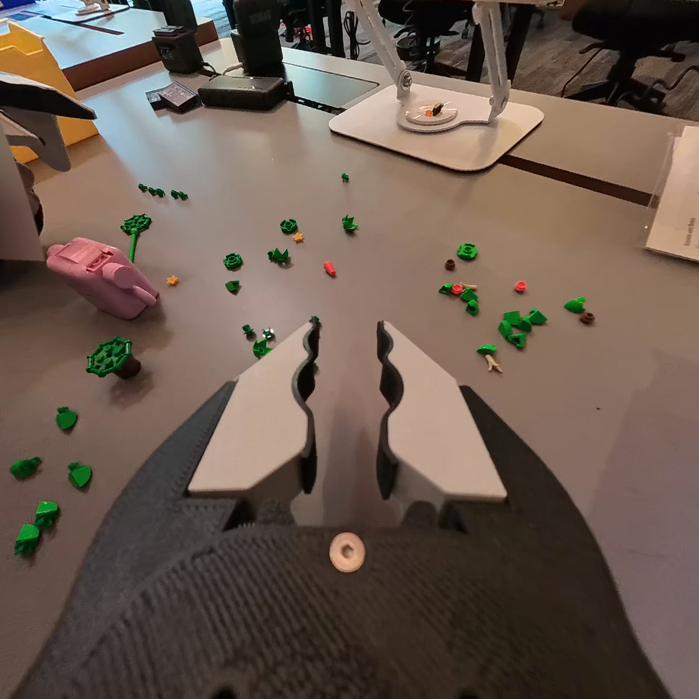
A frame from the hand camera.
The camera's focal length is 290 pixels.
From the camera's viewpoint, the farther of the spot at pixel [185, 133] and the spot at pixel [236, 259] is the spot at pixel [185, 133].
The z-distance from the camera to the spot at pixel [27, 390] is 0.208 metres.
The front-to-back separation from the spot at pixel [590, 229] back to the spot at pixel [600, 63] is 1.836 metres.
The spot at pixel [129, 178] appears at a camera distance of 0.364 metres.
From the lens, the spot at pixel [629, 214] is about 0.246 metres away.
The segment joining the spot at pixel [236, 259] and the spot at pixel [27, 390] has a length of 0.177 metres.
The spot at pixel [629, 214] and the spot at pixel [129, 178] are 0.531 metres apart.
